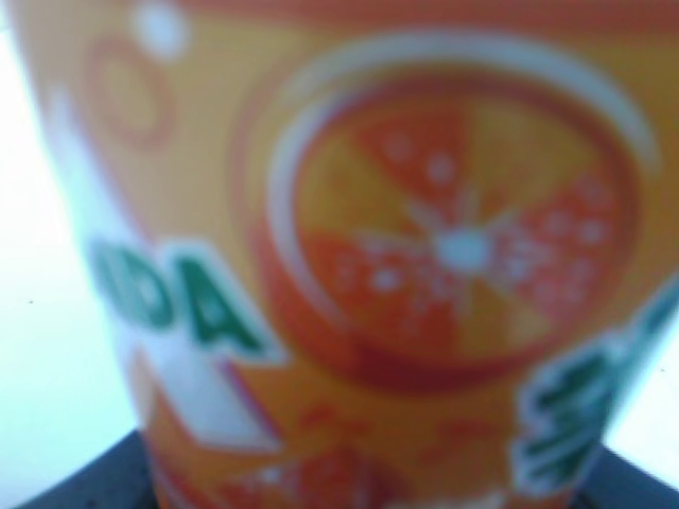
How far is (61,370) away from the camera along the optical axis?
0.656 feet

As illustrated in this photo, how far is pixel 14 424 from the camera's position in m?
0.180

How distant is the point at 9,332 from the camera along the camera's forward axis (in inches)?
8.43

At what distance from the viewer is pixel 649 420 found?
0.590 ft

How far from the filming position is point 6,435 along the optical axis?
177 millimetres

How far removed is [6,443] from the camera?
175mm

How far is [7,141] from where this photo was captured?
1.061 ft

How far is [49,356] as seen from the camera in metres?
0.205
